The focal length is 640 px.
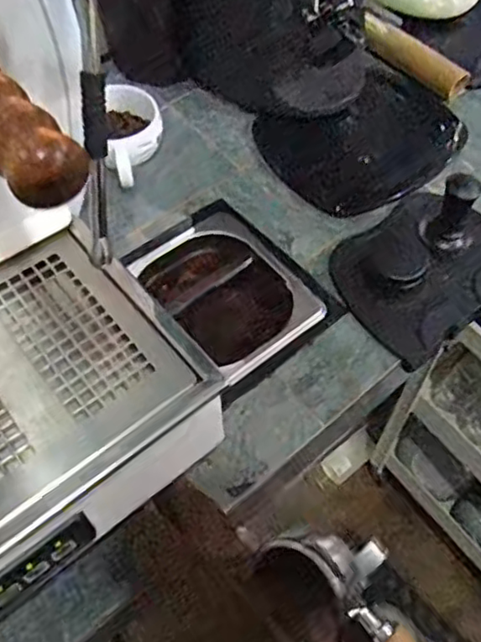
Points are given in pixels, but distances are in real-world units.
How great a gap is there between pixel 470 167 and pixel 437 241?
14.7 centimetres

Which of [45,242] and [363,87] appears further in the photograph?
[363,87]

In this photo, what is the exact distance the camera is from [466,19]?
3.134 ft

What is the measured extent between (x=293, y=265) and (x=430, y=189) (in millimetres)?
195

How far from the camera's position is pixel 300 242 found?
2.279ft

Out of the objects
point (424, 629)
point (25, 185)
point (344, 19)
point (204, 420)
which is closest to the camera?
point (25, 185)

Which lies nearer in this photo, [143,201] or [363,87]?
[143,201]

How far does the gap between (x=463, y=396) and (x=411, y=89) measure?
21.59 inches

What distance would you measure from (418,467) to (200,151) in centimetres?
87.0

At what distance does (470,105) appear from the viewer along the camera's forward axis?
31.88 inches

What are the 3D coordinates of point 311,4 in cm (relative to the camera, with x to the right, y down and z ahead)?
(7.7, -34.7, 67.4)

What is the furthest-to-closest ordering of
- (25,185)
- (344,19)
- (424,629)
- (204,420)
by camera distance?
(424,629) → (344,19) → (204,420) → (25,185)

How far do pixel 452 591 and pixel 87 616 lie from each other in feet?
3.76

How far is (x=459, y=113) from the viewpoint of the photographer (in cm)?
80.0

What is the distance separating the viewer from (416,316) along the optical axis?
2.065ft

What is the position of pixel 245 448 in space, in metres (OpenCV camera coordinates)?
(0.006, 0.111, 0.571)

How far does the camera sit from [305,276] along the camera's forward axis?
66.4cm

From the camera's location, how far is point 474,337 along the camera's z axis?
0.90 meters

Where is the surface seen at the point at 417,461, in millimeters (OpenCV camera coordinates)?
(371, 292, 1333)

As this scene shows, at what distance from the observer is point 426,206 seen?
0.69m

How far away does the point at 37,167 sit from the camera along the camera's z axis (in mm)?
212

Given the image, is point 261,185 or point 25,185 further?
point 261,185

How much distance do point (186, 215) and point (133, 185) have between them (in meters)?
0.07
